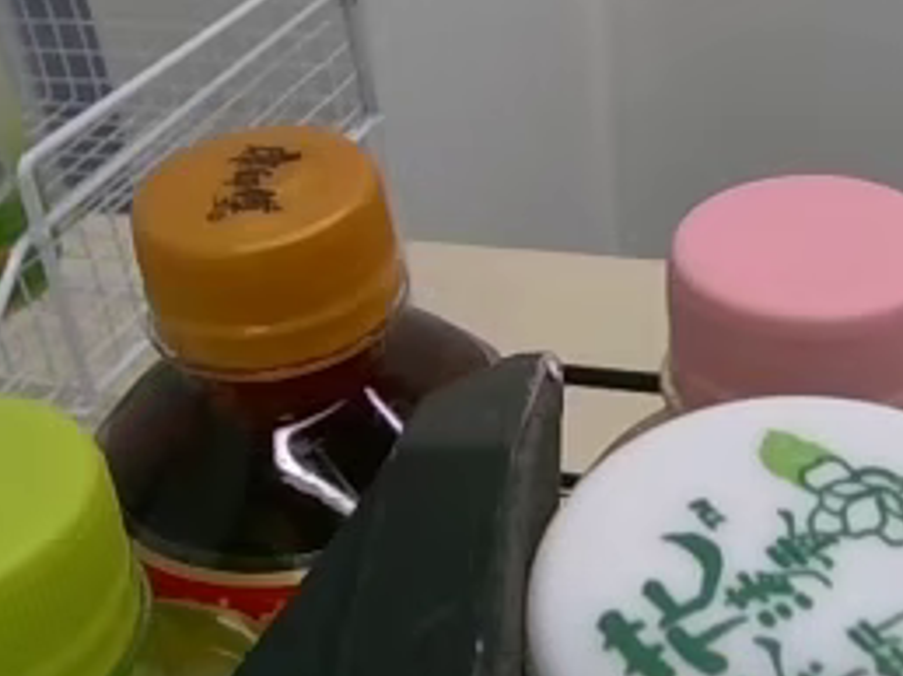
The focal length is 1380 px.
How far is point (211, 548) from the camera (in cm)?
16.5
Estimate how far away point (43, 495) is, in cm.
11.7
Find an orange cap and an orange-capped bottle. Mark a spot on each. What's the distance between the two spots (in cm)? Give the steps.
Orange cap: pixel (260, 225), depth: about 16.1 cm
Orange-capped bottle: pixel (243, 450), depth: about 16.8 cm
Offset across the image: about 2.8 cm
Depth offset = 16.8 - 16.1 = 0.7 cm
Total distance = sqrt(offset across the image^2 + depth offset^2) = sqrt(2.8^2 + 0.7^2) = 2.9 cm
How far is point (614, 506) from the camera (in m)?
0.08
